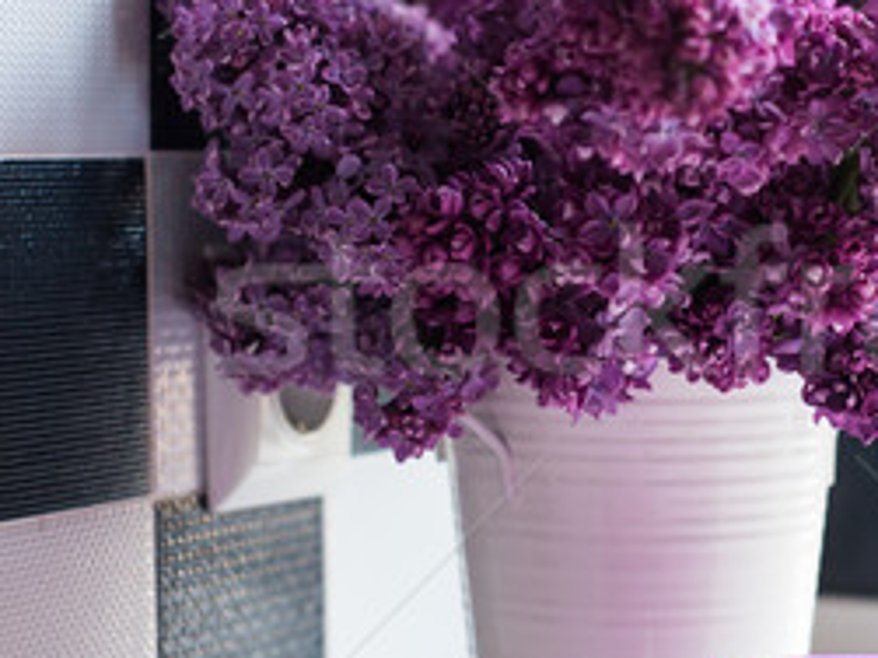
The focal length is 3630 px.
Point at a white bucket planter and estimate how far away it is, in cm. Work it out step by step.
Location: (641, 533)
Opposite edges: (466, 561), (823, 498)
Apparent size = sqrt((823 - 466)**2 + (561 - 498)**2) = 363 px
Physical size ~ 11.0 cm
Depth = focal length * physical size / apparent size = 3630 * 11.0 / 363 = 110.0 cm
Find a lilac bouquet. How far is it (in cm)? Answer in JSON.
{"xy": [704, 148], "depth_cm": 103.3}
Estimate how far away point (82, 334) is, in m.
1.107
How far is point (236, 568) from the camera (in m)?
1.186
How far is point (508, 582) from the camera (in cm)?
111.5
